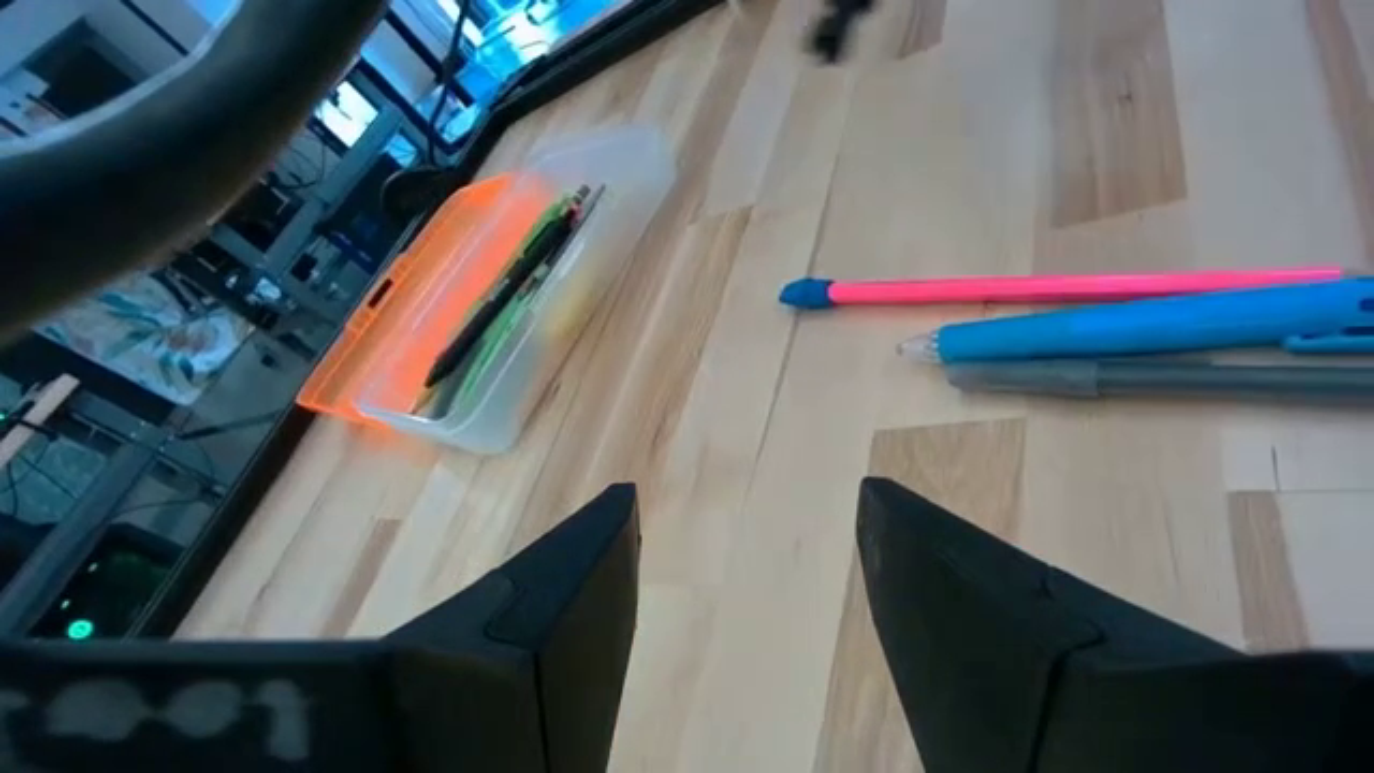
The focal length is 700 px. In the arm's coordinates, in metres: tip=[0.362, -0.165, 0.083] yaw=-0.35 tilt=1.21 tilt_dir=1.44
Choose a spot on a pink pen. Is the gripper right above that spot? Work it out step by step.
Pink pen: pixel (812, 293)
Going straight down, the gripper lands at: (939, 713)
Error right in the picture ≈ -0.004 m
Error up in the picture ≈ 0.157 m
Picture right, in the arm's axes = (cos(yaw), sin(yaw)) = (cos(-0.35), sin(-0.35)) = (0.939, -0.343)
Picture up, in the arm's axes = (-sin(yaw), cos(yaw)) = (0.343, 0.939)
Move = error right * picture right + error up * picture up = -0.004 * (0.939, -0.343) + 0.157 * (0.343, 0.939) = (0.050, 0.149) m
Goal = tip + move = (0.362, -0.165) + (0.050, 0.149) = (0.412, -0.016) m
Length of the move = sqrt(0.050^2 + 0.149^2) = 0.157 m
Lined up (within 0.02 m)? 0.157 >= 0.02, so no
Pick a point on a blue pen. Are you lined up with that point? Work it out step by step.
Blue pen: pixel (1304, 318)
Going straight down, the gripper lands at: (939, 713)
Error right in the picture ≈ 0.108 m
Error up in the picture ≈ 0.060 m
Picture right, in the arm's axes = (cos(yaw), sin(yaw)) = (cos(-0.35), sin(-0.35)) = (0.939, -0.343)
Picture up, in the arm's axes = (-sin(yaw), cos(yaw)) = (0.343, 0.939)
Move = error right * picture right + error up * picture up = 0.108 * (0.939, -0.343) + 0.060 * (0.343, 0.939) = (0.122, 0.019) m
Goal = tip + move = (0.362, -0.165) + (0.122, 0.019) = (0.484, -0.146) m
Length of the move = sqrt(0.122^2 + 0.019^2) = 0.123 m
Lined up (within 0.02 m)? 0.123 >= 0.02, so no
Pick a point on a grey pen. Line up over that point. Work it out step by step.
Grey pen: pixel (1038, 376)
Going straight down, the gripper lands at: (939, 713)
Error right in the picture ≈ 0.053 m
Error up in the picture ≈ 0.077 m
Picture right, in the arm's axes = (cos(yaw), sin(yaw)) = (cos(-0.35), sin(-0.35)) = (0.939, -0.343)
Picture up, in the arm's axes = (-sin(yaw), cos(yaw)) = (0.343, 0.939)
Move = error right * picture right + error up * picture up = 0.053 * (0.939, -0.343) + 0.077 * (0.343, 0.939) = (0.076, 0.054) m
Goal = tip + move = (0.362, -0.165) + (0.076, 0.054) = (0.438, -0.111) m
Length of the move = sqrt(0.076^2 + 0.054^2) = 0.093 m
Lined up before moving (within 0.02 m)? 0.093 >= 0.02, so no
